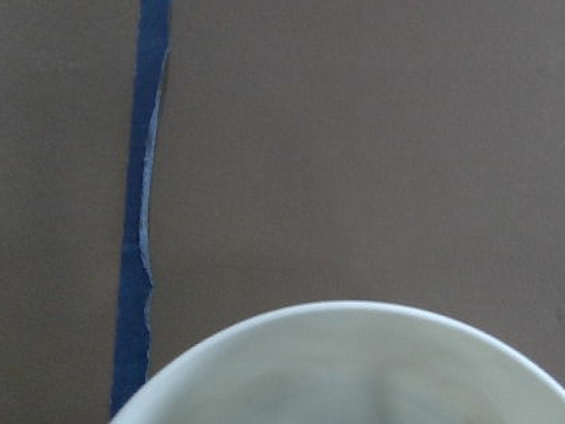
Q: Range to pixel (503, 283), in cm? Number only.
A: 17.5
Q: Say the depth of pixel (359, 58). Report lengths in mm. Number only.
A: 195
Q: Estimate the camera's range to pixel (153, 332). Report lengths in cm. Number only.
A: 17.7
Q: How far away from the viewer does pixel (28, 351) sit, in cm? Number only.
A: 17.8
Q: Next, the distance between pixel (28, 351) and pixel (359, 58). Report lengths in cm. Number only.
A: 13.0
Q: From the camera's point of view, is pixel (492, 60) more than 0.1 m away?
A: yep
